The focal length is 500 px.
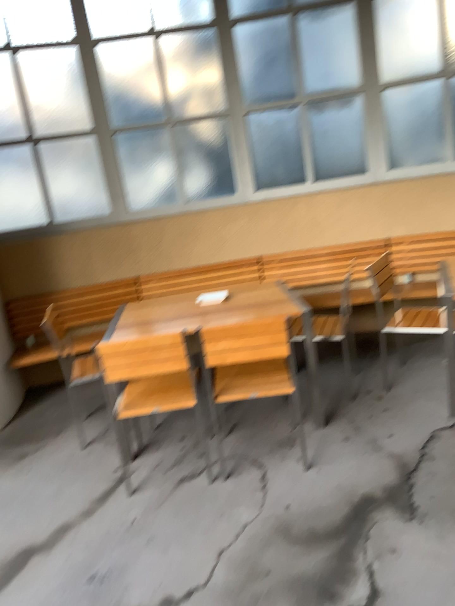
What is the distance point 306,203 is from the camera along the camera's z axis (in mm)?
4336

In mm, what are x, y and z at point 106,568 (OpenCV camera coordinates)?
(-508, 1154, 2135)

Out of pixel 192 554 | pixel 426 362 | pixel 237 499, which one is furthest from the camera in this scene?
pixel 426 362

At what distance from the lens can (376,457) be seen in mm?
2631

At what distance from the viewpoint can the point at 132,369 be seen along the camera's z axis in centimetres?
245

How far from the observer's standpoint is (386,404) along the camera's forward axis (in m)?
3.16

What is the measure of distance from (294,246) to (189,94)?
1.56m

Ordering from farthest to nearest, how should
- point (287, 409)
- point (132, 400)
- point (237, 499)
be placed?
point (287, 409) > point (132, 400) > point (237, 499)

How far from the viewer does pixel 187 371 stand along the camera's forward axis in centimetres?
253

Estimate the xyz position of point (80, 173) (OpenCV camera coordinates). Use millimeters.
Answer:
(-1235, -1048, 4262)

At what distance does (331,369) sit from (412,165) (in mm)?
1888

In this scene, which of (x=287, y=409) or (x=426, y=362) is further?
(x=426, y=362)

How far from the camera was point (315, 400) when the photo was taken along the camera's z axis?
3.34 m

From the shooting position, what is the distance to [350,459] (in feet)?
8.68

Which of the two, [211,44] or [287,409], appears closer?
[287,409]

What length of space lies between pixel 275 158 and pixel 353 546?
325 centimetres

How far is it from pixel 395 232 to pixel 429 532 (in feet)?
8.88

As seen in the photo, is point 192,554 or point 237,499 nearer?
point 192,554

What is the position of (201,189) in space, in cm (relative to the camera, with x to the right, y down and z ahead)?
(-22, -95, 445)

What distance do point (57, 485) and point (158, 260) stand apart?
2096 millimetres

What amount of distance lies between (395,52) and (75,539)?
4100mm

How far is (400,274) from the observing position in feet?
13.8

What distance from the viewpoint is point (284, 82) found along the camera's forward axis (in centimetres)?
423
